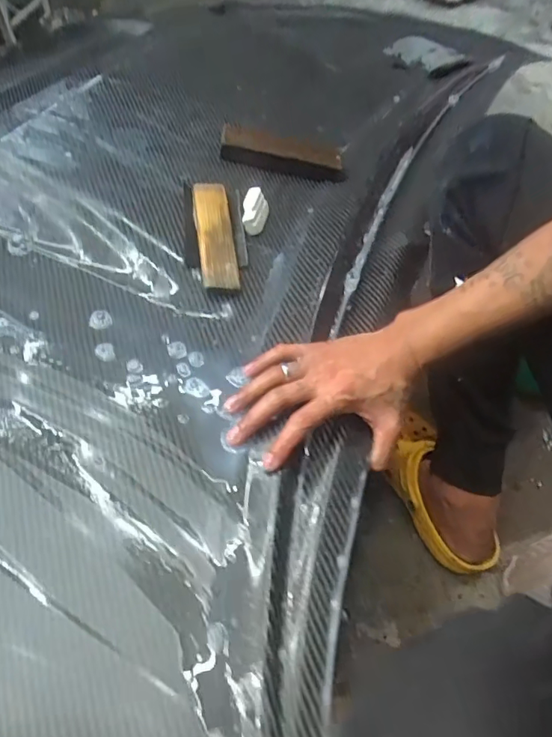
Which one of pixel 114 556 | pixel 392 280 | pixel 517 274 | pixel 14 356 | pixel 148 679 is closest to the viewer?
pixel 148 679

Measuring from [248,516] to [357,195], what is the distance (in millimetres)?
445

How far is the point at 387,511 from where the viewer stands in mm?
738

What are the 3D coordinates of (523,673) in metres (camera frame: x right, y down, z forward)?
(0.090, 0.110, 0.192)

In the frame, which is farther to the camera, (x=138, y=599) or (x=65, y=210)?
(x=65, y=210)

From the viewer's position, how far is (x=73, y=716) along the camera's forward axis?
327 mm

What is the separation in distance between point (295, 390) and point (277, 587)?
0.152 m

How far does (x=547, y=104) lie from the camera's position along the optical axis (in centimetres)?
156.6

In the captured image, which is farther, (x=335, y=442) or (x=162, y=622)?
(x=335, y=442)

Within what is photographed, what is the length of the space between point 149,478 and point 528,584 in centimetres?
48.7

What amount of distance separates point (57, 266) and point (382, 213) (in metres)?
0.400

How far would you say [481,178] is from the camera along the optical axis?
1.641 feet

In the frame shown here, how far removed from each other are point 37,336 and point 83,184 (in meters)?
0.199

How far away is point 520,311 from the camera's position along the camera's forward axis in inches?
16.82

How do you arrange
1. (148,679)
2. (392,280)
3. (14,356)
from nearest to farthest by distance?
(148,679), (14,356), (392,280)

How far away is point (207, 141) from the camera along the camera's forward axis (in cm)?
64.8

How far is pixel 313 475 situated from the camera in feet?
1.438

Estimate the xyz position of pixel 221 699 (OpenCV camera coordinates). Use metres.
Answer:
(-0.034, 0.209, 0.335)

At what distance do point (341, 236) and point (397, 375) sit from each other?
22.6 centimetres

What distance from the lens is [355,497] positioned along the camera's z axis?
1.387 ft

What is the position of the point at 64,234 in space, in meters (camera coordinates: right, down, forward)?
(-0.235, -0.149, 0.581)

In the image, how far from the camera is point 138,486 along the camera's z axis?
41.0 cm
